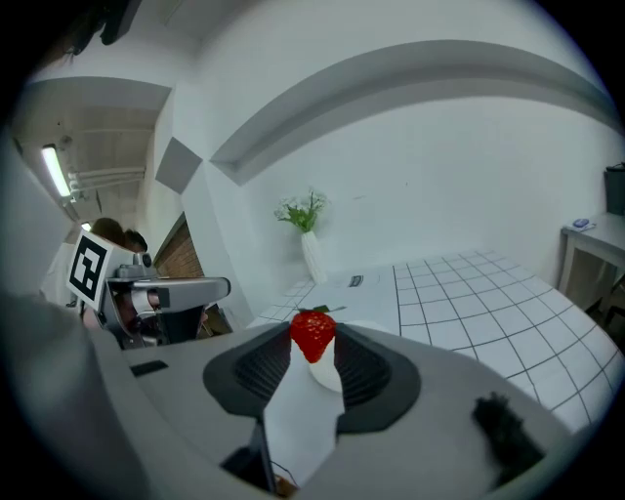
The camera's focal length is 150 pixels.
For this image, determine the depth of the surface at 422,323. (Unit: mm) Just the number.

222

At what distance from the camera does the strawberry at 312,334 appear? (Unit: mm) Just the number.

99

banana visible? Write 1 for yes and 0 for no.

0

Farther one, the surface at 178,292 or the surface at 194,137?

surface at 194,137

